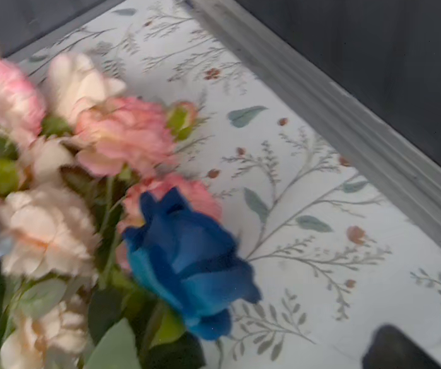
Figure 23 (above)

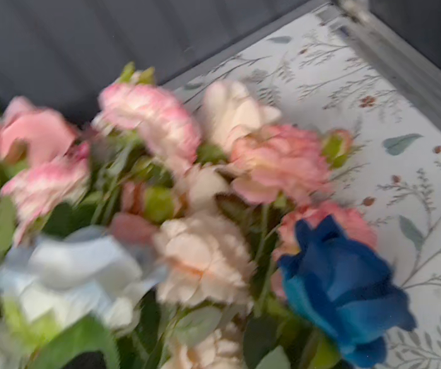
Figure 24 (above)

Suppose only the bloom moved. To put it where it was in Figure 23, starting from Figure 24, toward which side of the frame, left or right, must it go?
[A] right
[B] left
B
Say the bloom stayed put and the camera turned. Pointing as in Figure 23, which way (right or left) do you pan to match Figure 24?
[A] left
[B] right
A
